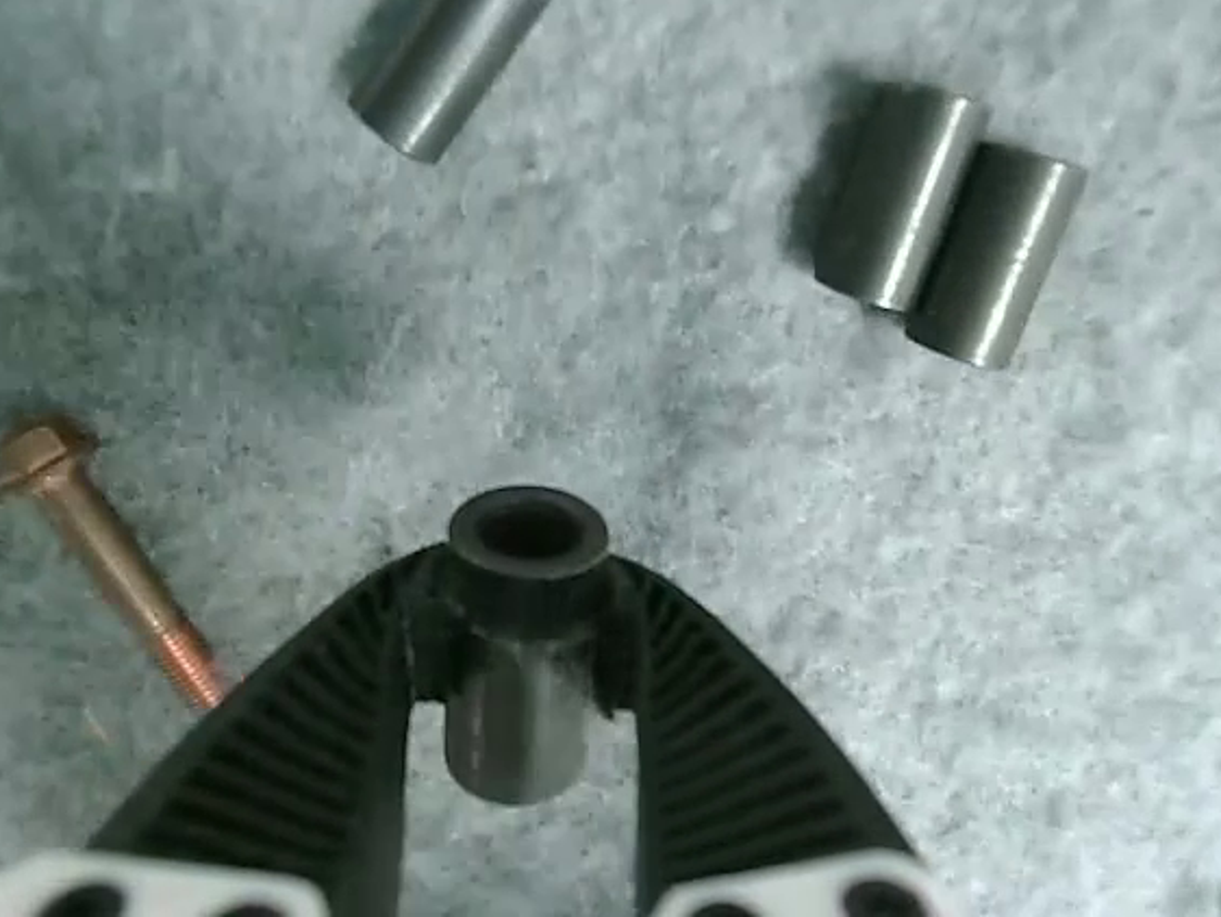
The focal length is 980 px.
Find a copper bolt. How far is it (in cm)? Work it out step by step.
Position in the image: (101, 553)
Edges: (14, 432), (204, 636)
Span in the image = sqrt((204 - 14)^2 + (636 - 432)^2) = 279 px
Actual span: about 5.5 cm
Depth = focal length * actual span / span in the image = 980 * 5.5 / 279 = 19.3 cm
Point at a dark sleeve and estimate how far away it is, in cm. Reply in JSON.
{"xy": [522, 663], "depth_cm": 10.8}
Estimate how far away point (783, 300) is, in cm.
17.4
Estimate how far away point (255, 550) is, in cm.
19.7
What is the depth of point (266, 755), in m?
0.09
